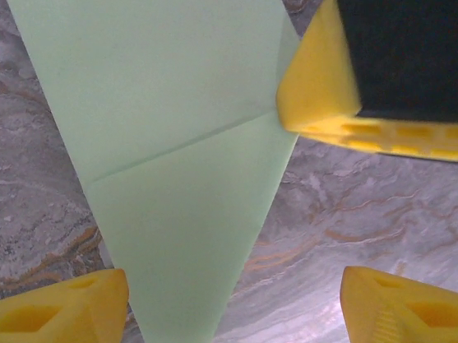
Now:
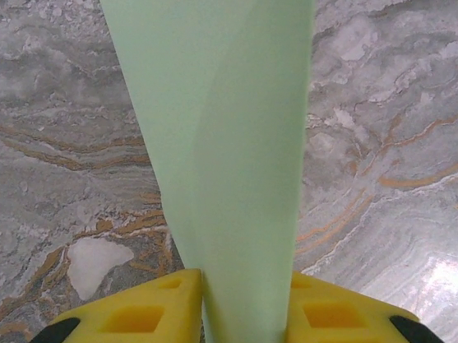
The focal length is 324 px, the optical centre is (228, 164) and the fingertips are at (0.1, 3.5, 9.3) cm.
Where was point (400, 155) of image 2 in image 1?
[342, 217]
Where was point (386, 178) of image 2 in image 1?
[330, 231]
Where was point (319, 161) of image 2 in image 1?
[290, 208]
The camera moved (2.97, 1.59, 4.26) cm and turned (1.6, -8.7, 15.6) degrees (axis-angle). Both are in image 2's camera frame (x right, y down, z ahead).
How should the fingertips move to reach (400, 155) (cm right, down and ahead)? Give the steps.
Match in image 1: (342, 217)
Lens distortion: small
Without the rotation = (342, 217) rotated by (-1.6, 8.7, -15.6) degrees = (413, 188)
Shift in y = 188 − 155 = 33 px
Pixels from centre = 188 − 164 = 24 px
Depth = (focal length × move down − pixels from centre × move ahead) ÷ shift = (324 × 1.59 − 24 × 4.26) ÷ 33 = (515.16 − 102.24) ÷ 33 = 412.92 ÷ 33 = 12.5 cm
Right of the camera = (x − centre x) × depth ÷ focal length = (400 − 228) × 12.5 ÷ 324 = 6.6 cm
Down from the camera = (y − centre y) × depth ÷ focal length = (155 − 164) × 12.5 ÷ 324 = -0.3 cm
Offset = (right, down, depth) − fingertips = (6.6, -0.3, 12.5) − (0.1, 3.5, 9.3) = (6.5, -3.8, 3.2) cm
Between the fingers? no
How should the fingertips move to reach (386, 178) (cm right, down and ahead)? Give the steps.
Match in image 1: (330, 231)
Lens distortion: small
Without the rotation = (330, 231) rotated by (-1.6, 8.7, -15.6) degrees = (404, 206)
Shift in y = 206 − 178 = 28 px
Pixels from centre = 206 − 164 = 42 px
Depth = (focal length × move down − pixels from centre × move ahead) ÷ shift = (324 × 1.59 − 42 × 4.26) ÷ 28 = (515.16 − 178.92) ÷ 28 = 336.24 ÷ 28 = 12.0 cm
Right of the camera = (x − centre x) × depth ÷ focal length = (386 − 228) × 12.0 ÷ 324 = 5.9 cm
Down from the camera = (y − centre y) × depth ÷ focal length = (178 − 164) × 12.0 ÷ 324 = 0.5 cm
Offset = (right, down, depth) − fingertips = (5.9, 0.5, 12.0) − (0.1, 3.5, 9.3) = (5.8, -3.0, 2.7) cm
Between the fingers? no
